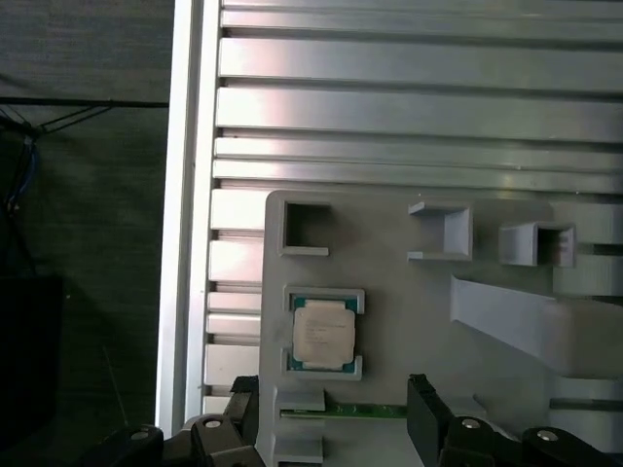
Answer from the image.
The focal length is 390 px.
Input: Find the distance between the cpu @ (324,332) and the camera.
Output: 27.5 cm.
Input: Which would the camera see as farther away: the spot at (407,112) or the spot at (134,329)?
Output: The spot at (134,329).
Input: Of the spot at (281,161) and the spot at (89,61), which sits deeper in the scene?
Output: The spot at (89,61).
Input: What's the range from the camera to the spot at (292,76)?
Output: 30.1 cm.
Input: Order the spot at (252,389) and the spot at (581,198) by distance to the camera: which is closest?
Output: The spot at (252,389).
